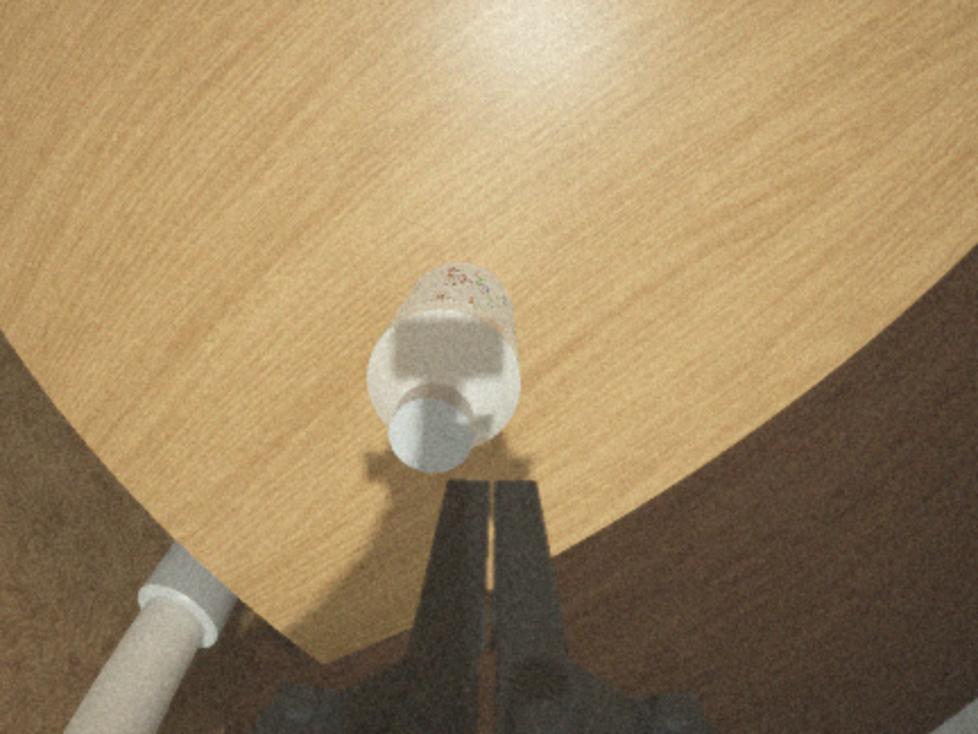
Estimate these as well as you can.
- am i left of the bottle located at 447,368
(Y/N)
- N
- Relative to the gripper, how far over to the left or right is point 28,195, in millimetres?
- It's 362mm left.
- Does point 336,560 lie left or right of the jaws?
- left
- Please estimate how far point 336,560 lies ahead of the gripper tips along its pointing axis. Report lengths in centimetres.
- I'd say 23.0cm.
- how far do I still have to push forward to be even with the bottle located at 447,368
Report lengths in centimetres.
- Approximately 10.2cm.
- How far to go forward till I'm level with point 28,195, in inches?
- Close to 9.1in.
